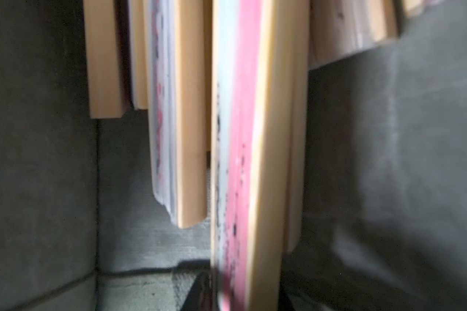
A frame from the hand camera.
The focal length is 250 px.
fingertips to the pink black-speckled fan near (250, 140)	6.2 cm
